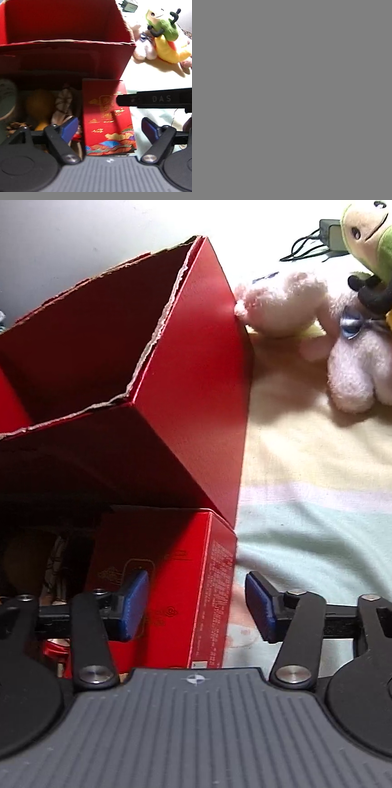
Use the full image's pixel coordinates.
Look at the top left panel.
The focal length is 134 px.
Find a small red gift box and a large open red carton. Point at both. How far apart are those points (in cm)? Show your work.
Small red gift box: at (107, 116), depth ≈ 21.8 cm
Large open red carton: at (53, 56), depth ≈ 17.7 cm
Offset in the image plane ≈ 12.1 cm
Depth offset = 21.8 − 17.7 = 4.1 cm
Total distance = √(offset in the image plane² + depth offset²) = √(12.1² + 4.1²) = 12.8 cm
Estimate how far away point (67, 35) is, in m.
0.353
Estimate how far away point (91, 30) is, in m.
0.360
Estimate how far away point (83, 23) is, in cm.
33.3
